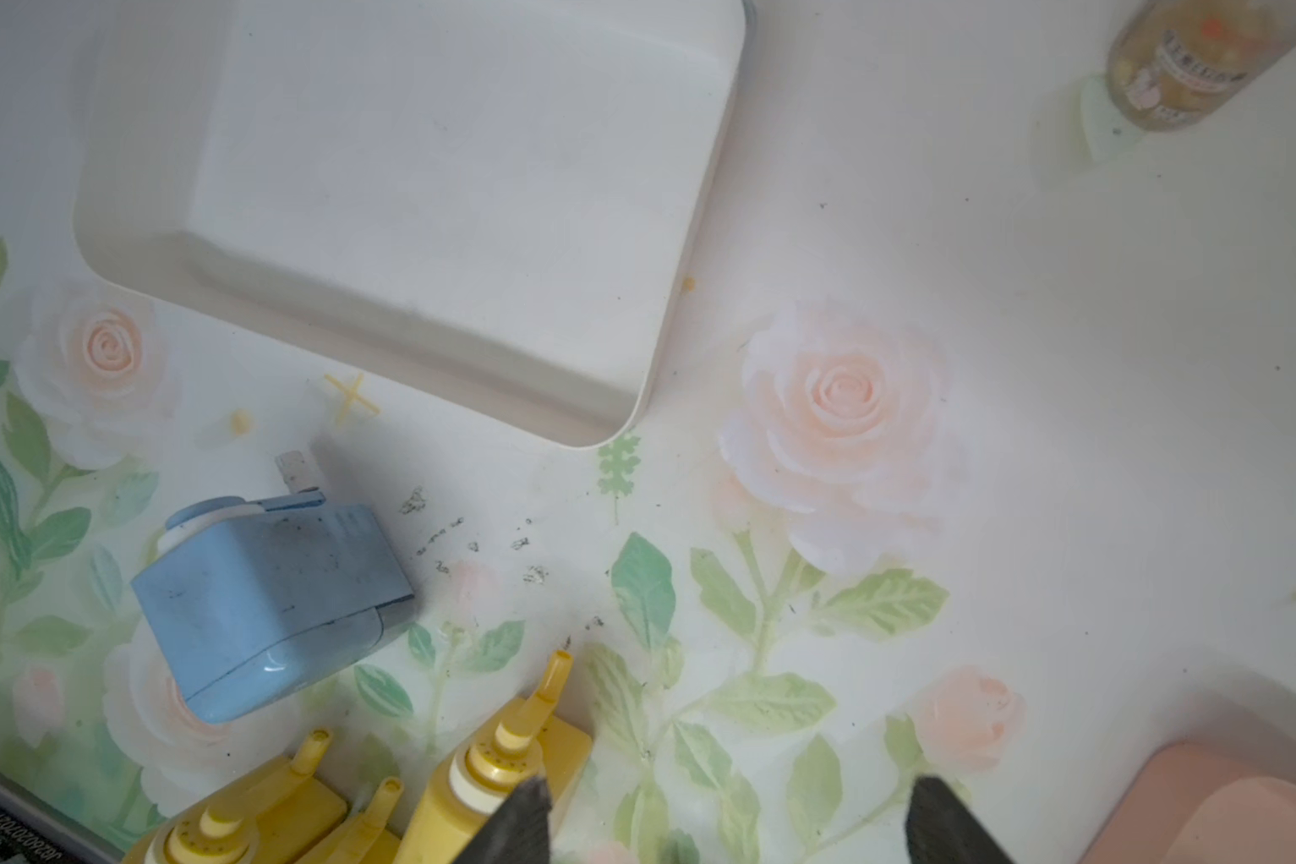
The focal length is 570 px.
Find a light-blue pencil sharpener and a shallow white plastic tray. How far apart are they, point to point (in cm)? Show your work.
Light-blue pencil sharpener: at (272, 587), depth ≈ 21.7 cm
Shallow white plastic tray: at (401, 157), depth ≈ 27.4 cm
Difference in the image plane ≈ 18.4 cm
Depth difference = 27.4 - 21.7 = 5.7 cm
Straight-line distance = sqrt(difference in the image plane^2 + depth difference^2) = sqrt(18.4^2 + 5.7^2) = 19.3 cm
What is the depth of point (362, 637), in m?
0.245
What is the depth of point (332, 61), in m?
0.274
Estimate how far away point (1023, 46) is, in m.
0.246
